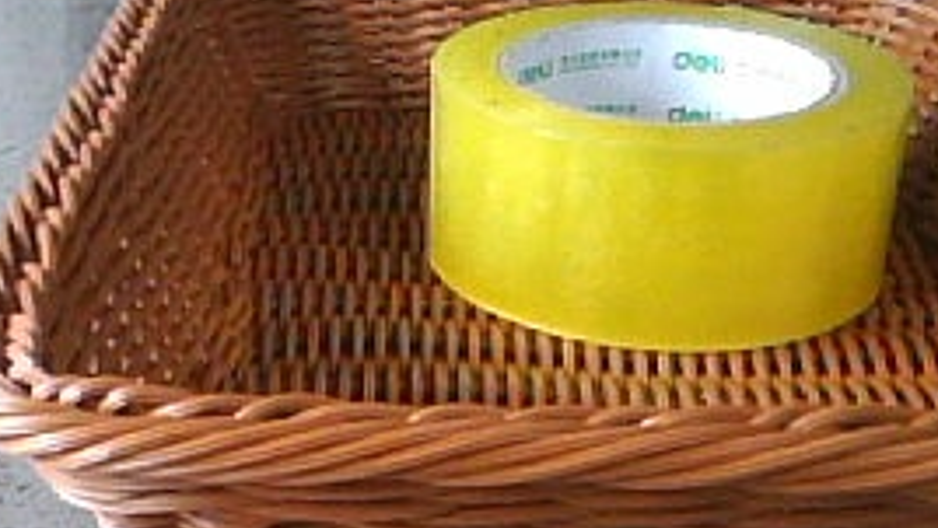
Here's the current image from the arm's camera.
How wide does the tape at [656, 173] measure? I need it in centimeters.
approximately 10.8 cm
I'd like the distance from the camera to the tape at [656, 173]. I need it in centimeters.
approximately 37.5 cm
